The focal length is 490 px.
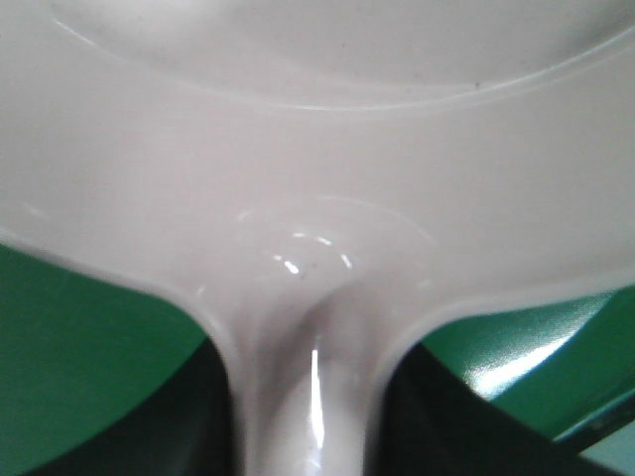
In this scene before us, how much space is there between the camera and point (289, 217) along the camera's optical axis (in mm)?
118

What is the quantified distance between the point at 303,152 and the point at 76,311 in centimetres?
14.0

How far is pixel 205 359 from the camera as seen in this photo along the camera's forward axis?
91 mm

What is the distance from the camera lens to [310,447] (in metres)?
0.086

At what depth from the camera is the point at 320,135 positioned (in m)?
0.125

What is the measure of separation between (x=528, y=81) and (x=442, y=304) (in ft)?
0.197

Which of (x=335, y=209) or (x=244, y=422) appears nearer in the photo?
(x=244, y=422)

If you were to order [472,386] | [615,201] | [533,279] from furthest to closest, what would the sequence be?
[472,386] → [533,279] → [615,201]

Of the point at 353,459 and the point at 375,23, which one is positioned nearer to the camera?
the point at 353,459

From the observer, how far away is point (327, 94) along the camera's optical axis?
12.1 cm

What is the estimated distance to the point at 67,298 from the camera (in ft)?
0.667

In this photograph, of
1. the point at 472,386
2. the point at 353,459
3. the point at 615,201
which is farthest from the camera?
the point at 472,386

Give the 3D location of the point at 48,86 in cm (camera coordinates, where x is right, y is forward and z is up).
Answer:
(-5.9, 11.4, 3.0)

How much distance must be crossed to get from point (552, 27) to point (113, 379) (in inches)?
8.83

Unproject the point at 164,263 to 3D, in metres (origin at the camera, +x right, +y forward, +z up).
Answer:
(-0.036, 0.126, -0.012)

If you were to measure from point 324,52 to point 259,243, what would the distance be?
48mm

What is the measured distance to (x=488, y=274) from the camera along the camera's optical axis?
119 mm

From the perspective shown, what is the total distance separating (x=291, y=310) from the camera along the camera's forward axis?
0.338 feet

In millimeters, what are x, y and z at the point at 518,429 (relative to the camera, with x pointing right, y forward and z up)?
(28, 66, -28)

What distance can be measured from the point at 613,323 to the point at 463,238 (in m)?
0.110

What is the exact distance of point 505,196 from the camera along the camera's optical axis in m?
0.116

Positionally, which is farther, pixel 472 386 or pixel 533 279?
pixel 472 386

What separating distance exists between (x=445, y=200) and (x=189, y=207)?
61mm
